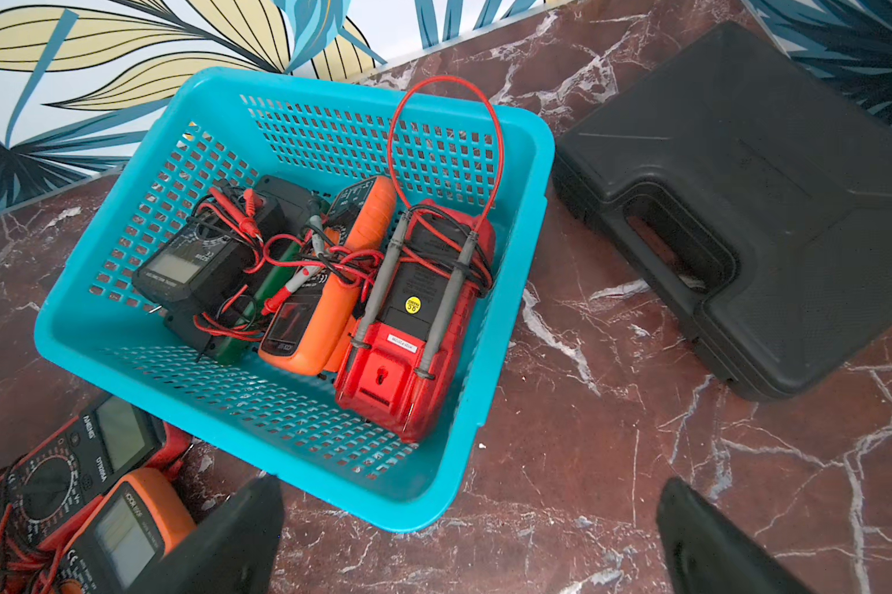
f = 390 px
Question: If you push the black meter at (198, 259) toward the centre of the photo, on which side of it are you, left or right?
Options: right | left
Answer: left

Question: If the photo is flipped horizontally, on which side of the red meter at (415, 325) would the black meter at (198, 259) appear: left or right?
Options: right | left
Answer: right

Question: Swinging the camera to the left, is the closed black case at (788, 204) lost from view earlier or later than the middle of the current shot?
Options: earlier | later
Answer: earlier

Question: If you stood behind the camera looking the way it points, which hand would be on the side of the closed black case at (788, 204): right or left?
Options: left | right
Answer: right

